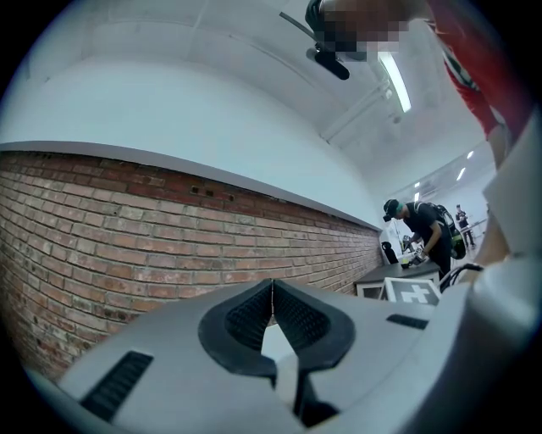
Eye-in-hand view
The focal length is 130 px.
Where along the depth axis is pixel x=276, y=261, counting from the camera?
0.72 m
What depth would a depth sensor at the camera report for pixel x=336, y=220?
1.32 m
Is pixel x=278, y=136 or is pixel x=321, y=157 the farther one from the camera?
pixel x=321, y=157
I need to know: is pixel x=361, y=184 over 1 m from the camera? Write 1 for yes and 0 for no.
1
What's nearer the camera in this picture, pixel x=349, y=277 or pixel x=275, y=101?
pixel x=349, y=277
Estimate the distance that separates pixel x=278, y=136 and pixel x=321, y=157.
0.69 m
